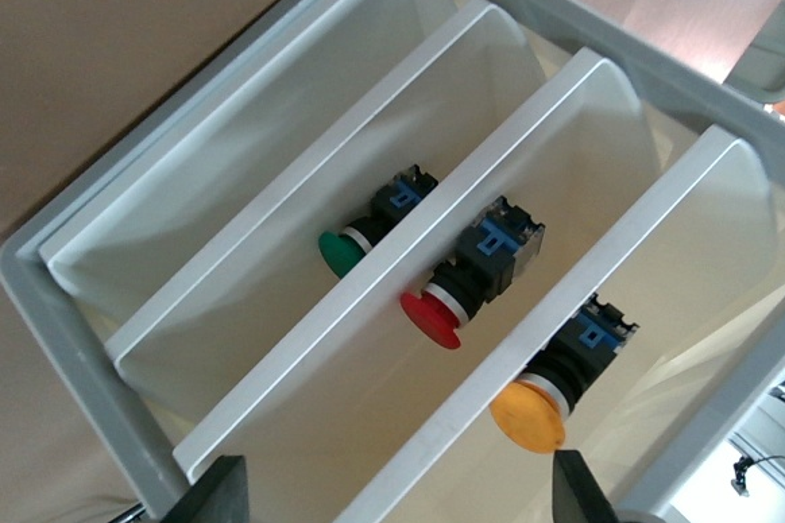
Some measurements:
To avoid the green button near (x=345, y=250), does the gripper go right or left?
right
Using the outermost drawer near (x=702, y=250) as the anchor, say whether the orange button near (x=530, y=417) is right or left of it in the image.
left
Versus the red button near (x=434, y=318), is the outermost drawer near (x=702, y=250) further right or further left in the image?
right
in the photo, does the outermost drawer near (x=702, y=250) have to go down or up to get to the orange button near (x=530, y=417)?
down
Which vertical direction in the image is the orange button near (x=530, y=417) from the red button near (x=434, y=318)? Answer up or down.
down
